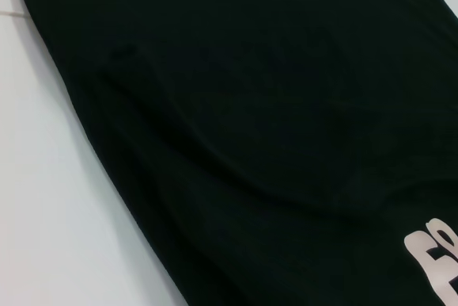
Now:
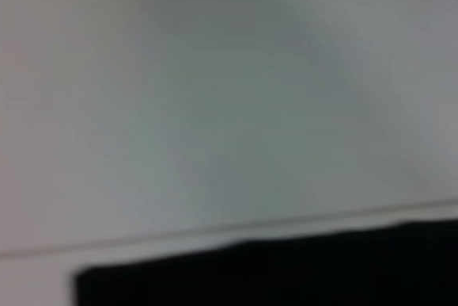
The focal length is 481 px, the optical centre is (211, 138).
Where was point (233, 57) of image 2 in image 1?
out of view
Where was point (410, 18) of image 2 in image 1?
out of view
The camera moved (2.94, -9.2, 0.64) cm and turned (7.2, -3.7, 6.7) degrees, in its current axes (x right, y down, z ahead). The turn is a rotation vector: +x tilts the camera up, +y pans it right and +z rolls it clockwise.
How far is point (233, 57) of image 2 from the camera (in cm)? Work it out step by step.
Same point in image 1: out of view, so can't triangulate
Depth ≈ 57.6 cm
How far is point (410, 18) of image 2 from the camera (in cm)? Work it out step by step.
Same point in image 1: out of view, so can't triangulate
Depth ≈ 84.5 cm
